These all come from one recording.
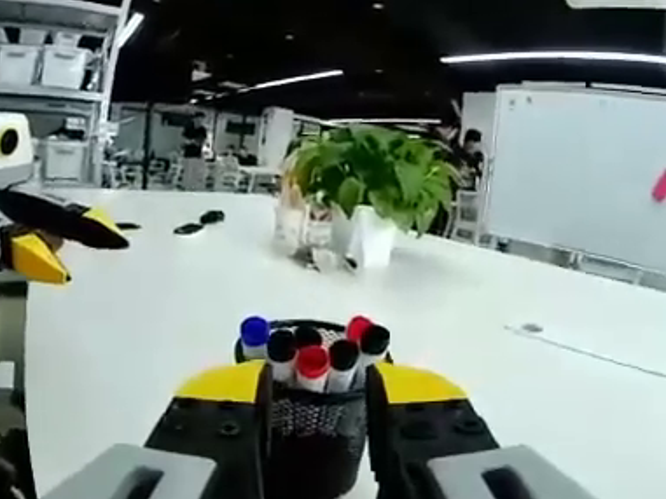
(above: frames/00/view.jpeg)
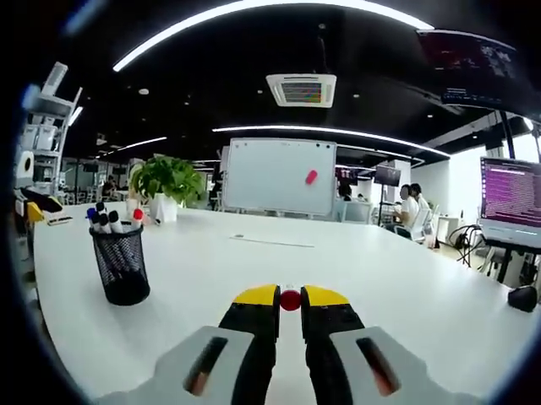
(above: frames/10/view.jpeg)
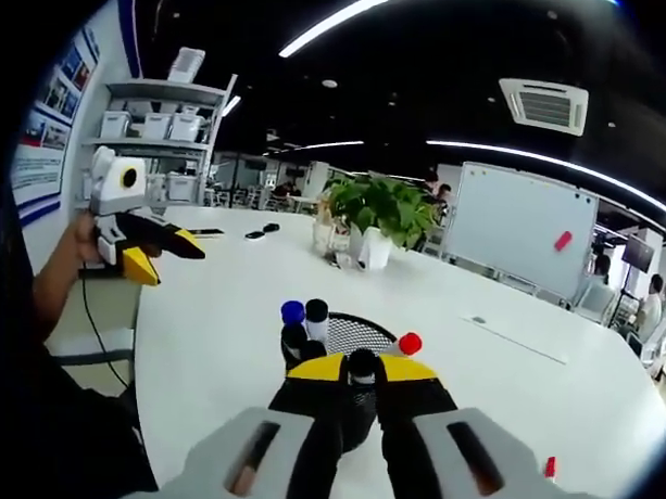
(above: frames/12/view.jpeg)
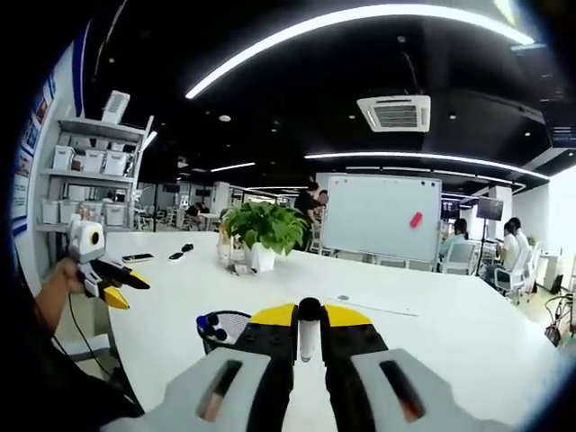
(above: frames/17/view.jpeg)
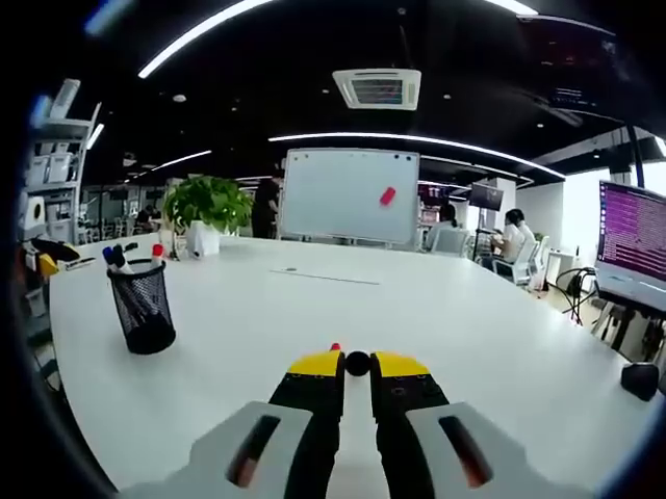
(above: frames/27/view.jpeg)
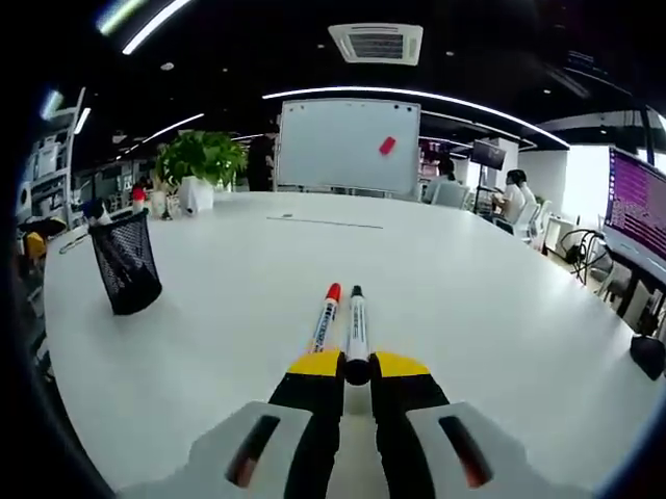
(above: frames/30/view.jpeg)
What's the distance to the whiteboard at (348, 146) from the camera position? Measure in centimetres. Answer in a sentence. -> That's 123.7 cm.
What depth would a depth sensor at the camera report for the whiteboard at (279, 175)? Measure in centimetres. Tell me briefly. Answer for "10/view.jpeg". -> Estimated at 141.1 cm.
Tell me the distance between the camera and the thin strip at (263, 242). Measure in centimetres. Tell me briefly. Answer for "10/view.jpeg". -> Roughly 55.2 cm from the viewpoint.
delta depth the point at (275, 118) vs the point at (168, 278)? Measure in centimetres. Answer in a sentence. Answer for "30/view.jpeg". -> Depth difference is 398.5 cm.
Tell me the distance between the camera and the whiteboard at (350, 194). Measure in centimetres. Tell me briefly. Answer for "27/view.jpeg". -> 137.3 cm from the camera.
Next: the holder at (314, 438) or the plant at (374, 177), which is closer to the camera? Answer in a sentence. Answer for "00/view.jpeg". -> That would be the holder.
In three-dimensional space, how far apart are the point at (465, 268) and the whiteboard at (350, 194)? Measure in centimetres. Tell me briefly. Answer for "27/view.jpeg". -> 86.0 cm or so.
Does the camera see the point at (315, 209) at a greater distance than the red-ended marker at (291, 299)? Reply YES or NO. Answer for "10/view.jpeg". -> YES.
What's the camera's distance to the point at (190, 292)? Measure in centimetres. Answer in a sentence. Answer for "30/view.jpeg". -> The depth is 20.1 cm.
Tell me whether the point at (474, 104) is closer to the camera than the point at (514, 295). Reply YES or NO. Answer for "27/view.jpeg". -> NO.
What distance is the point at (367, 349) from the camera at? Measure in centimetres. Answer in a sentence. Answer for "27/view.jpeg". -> It's about 25.4 cm away.
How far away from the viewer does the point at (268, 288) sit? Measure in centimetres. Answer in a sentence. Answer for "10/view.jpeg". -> It's 10.4 cm away.
